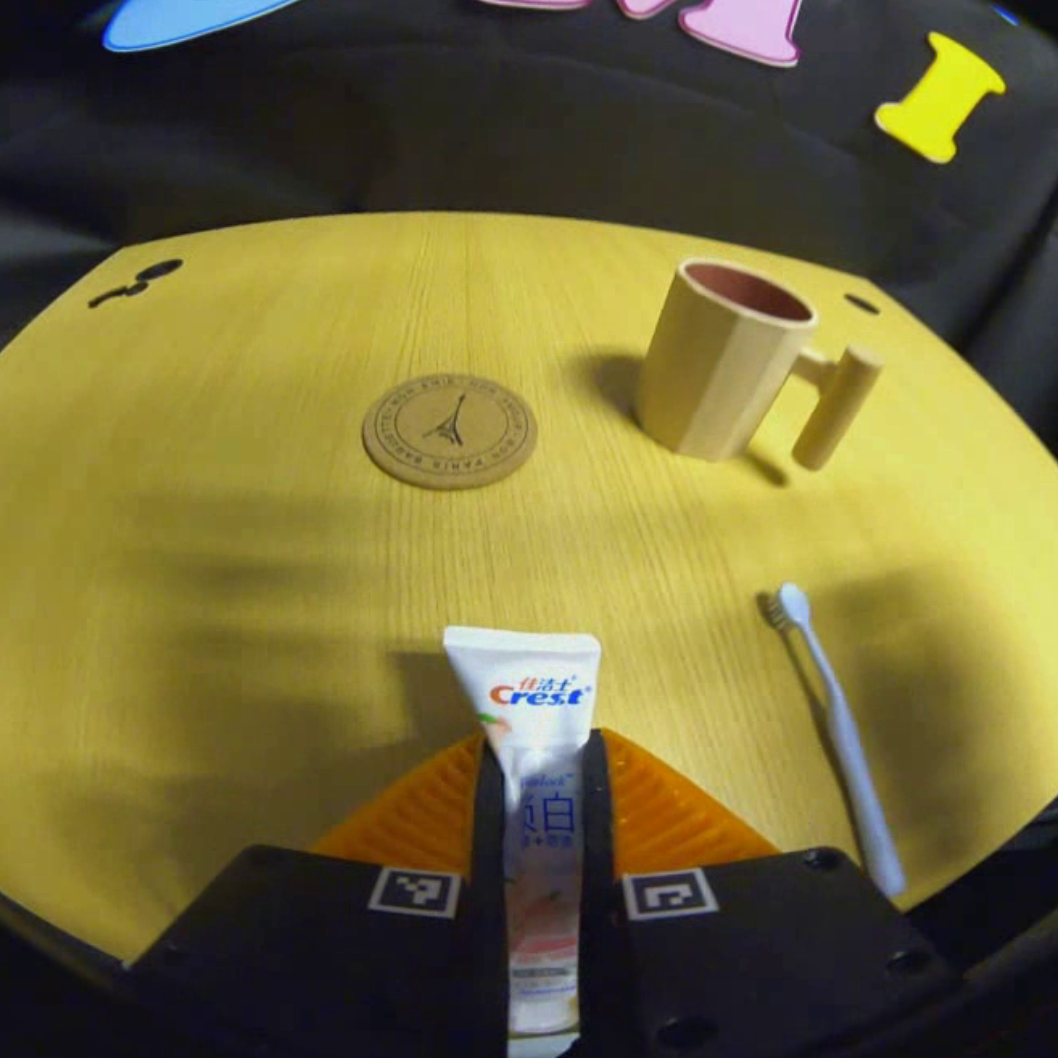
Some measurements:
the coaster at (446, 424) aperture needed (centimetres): 9
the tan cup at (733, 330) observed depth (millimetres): 209
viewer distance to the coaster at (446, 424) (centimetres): 26
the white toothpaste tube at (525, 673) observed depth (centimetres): 13
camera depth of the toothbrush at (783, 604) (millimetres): 213
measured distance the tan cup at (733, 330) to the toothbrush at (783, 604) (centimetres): 14
